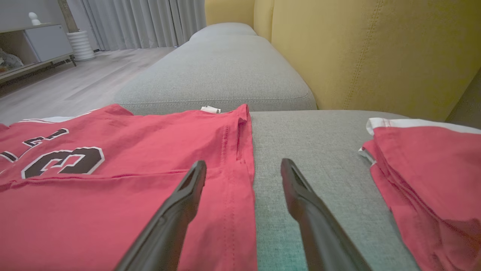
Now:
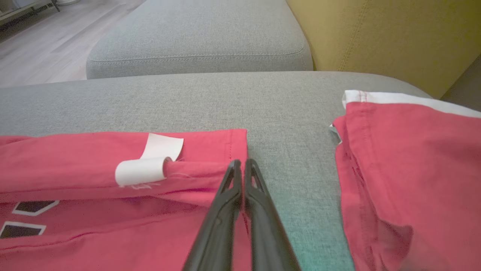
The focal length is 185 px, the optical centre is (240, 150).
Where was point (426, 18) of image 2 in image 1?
[414, 64]
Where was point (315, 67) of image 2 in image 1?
[318, 109]
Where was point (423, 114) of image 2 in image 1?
[443, 134]
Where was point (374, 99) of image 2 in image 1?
[397, 125]
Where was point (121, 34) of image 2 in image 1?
[145, 82]
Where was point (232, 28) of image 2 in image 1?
[244, 77]
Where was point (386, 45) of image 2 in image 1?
[383, 88]
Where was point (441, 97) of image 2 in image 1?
hidden
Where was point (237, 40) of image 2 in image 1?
[250, 87]
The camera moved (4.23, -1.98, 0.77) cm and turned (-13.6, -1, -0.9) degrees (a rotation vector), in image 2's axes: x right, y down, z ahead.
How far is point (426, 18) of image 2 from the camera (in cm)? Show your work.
Same point in image 1: (414, 64)
Lens distortion: too large to triangulate
Estimated depth ≈ 28.6 cm
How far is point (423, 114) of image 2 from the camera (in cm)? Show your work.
Same point in image 1: (443, 134)
Lens distortion: too large to triangulate
Estimated depth ≈ 13.7 cm
